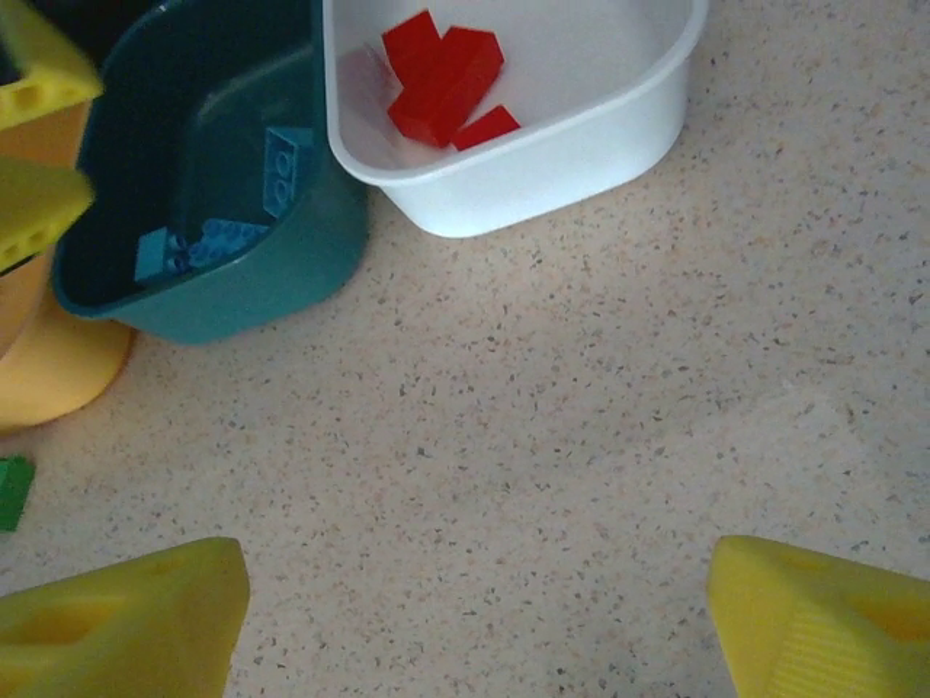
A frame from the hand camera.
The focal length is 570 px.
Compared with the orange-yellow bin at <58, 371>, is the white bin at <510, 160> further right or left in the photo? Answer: right
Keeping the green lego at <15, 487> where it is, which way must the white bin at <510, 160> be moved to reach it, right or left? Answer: left
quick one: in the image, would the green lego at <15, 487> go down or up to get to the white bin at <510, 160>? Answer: up
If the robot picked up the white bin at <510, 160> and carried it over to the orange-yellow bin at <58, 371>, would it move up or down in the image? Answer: down
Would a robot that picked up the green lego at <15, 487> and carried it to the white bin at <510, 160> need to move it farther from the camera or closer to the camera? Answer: closer
